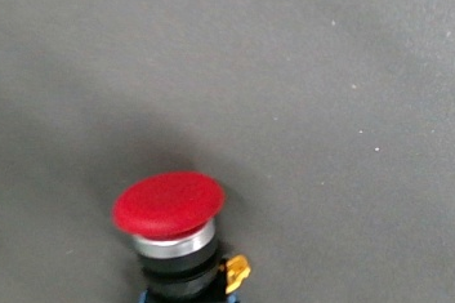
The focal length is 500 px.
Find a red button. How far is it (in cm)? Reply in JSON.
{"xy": [168, 205], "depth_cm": 16.9}
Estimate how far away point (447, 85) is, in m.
0.175
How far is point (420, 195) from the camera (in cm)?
18.9
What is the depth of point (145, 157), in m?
0.191
